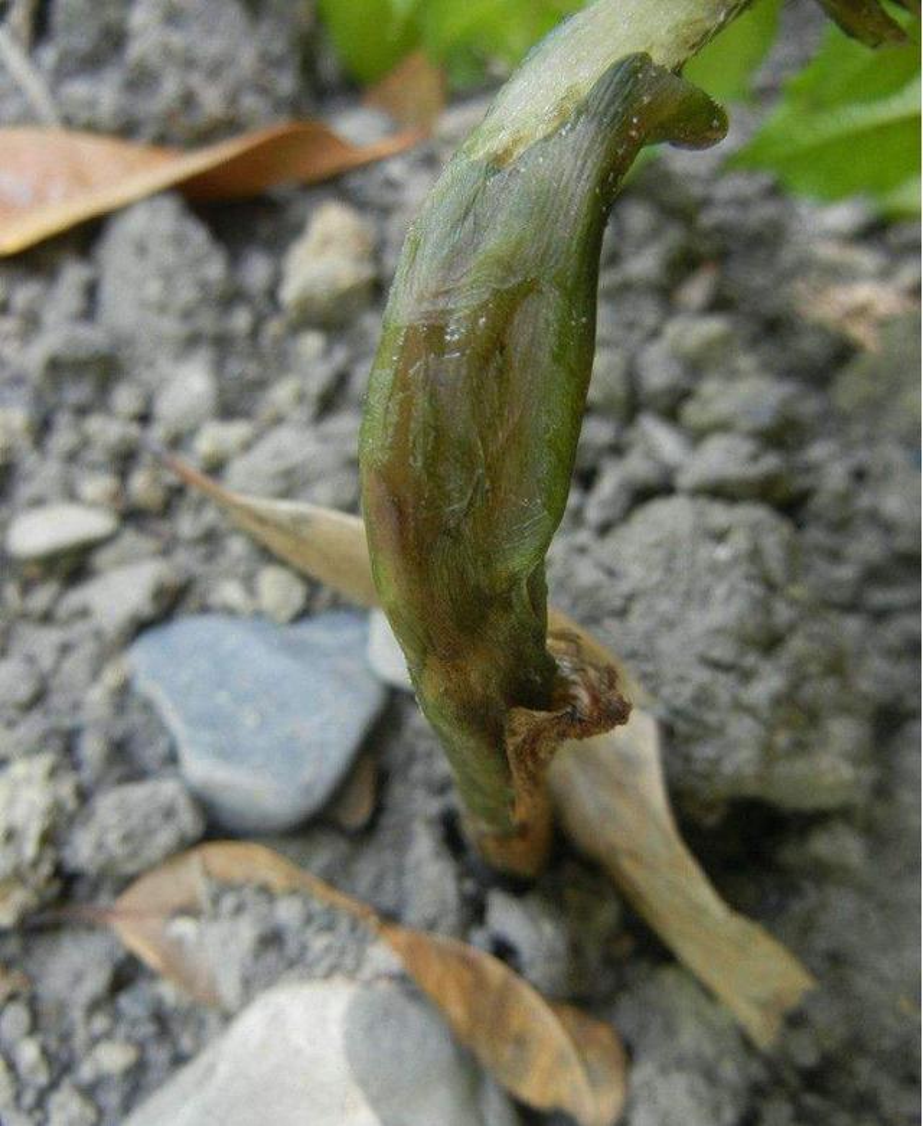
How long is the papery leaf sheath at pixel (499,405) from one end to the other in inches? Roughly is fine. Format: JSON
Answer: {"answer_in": 2}
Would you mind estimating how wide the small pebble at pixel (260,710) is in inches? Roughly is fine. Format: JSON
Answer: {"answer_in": 1}
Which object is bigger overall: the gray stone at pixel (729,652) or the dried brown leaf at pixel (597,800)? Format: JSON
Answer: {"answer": "dried brown leaf"}
